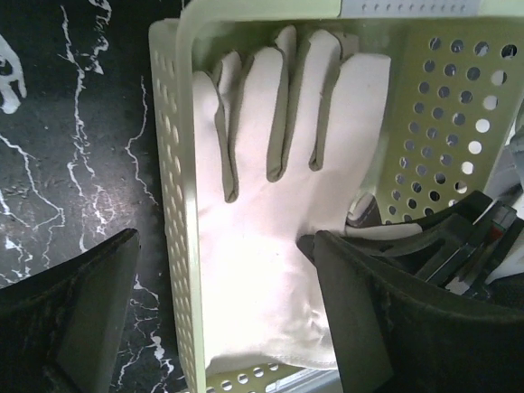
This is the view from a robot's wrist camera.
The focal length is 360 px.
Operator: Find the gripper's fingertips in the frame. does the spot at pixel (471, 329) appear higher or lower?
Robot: lower
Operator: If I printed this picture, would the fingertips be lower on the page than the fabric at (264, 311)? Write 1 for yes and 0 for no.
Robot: 0
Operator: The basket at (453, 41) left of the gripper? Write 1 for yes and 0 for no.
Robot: 0
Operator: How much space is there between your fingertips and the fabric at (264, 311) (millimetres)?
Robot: 160 mm
